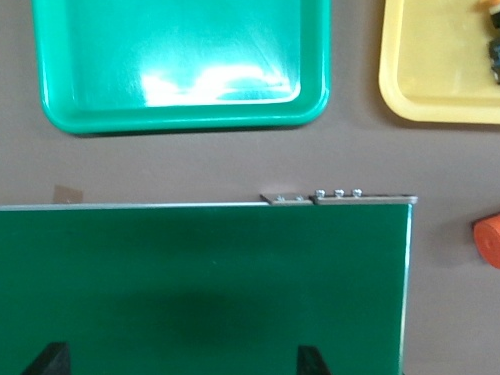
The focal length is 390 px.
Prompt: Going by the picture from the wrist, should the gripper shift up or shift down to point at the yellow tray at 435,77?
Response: up

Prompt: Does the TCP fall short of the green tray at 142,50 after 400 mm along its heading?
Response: no

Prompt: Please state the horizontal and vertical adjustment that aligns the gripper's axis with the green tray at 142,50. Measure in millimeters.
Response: 51 mm left and 187 mm up

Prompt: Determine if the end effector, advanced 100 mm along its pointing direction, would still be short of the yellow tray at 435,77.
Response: yes

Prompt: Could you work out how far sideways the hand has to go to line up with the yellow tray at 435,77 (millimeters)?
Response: 213 mm right

